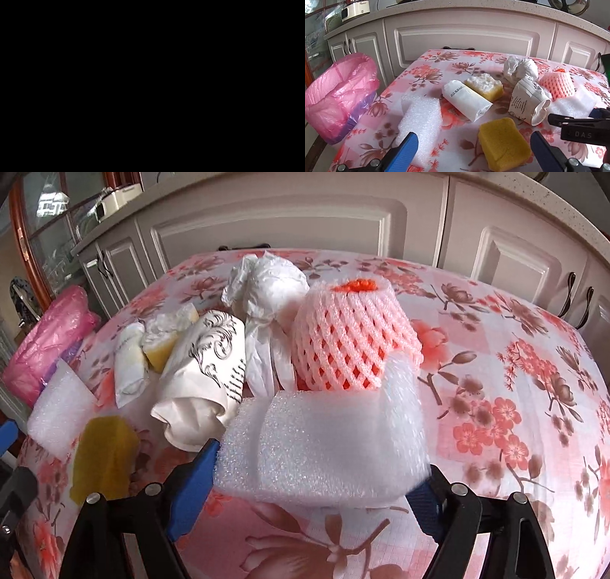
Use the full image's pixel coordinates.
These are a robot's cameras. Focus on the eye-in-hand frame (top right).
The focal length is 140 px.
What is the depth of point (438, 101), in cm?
18.5
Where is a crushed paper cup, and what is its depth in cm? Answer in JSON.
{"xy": [529, 102], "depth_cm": 19.9}
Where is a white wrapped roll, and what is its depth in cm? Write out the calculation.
Pixel: (466, 99)
Edge pixels: (458, 109), (472, 89)
Size in the image = √((472 - 458)² + (109 - 89)²) = 24 px
Actual size ≈ 4.2 cm
Distance from the camera = focal length · actual size / size in the image = 140 · 4.2 / 24 = 24.5 cm
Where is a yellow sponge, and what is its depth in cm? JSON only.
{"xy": [503, 146], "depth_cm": 15.1}
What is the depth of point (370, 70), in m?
0.237
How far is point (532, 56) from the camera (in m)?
0.504
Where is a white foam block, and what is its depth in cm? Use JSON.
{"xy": [420, 120], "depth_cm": 15.4}
